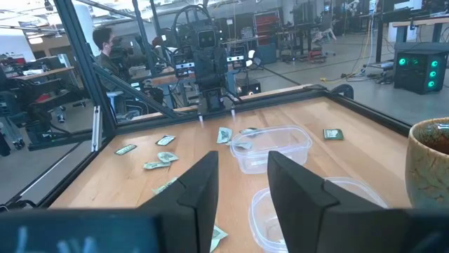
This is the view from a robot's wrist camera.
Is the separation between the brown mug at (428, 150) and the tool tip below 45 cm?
yes
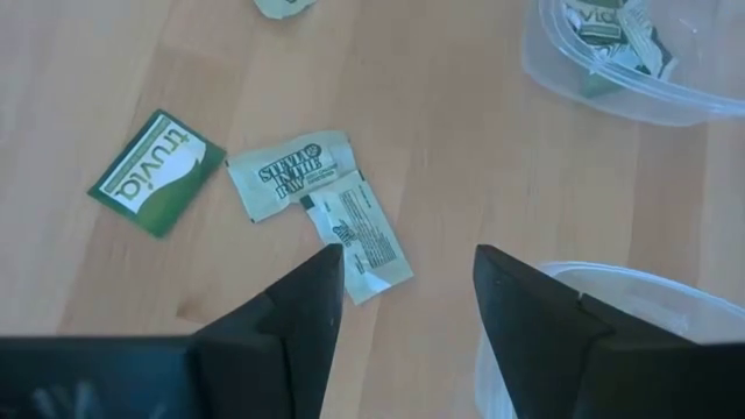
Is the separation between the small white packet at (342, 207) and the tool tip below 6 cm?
no
